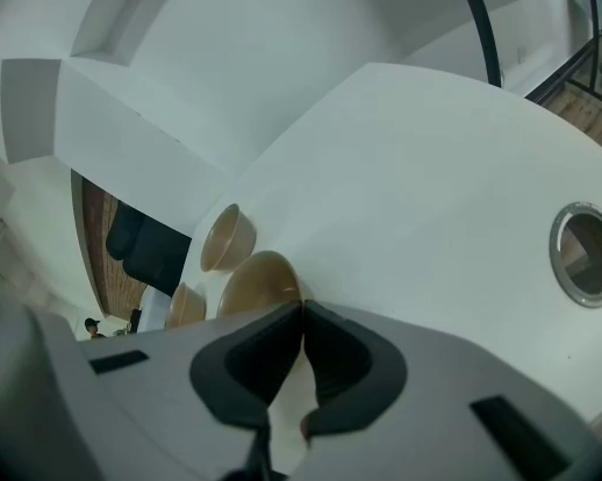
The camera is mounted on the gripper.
### How far does the point at (259, 194) lie from the point of view of this shot? [millimetres] Just the number.
333

### How far away from the viewer does the point at (262, 299) sit? [millimetres] Just the number.
183

### I want to know how far the point at (273, 294) is from the camera. [millimetres] Just the number.
179

### How much distance separates the camera from the point at (449, 208)? [millimetres] Just the number.
104

### Give me the depth of the point at (445, 110). [millimetres] Just the number.
122

### Which is more close to camera, the point at (206, 244) or the point at (244, 119)?
point at (206, 244)

### Distance, the point at (449, 208) to the point at (259, 194)? [millimetres] Just the number.
305

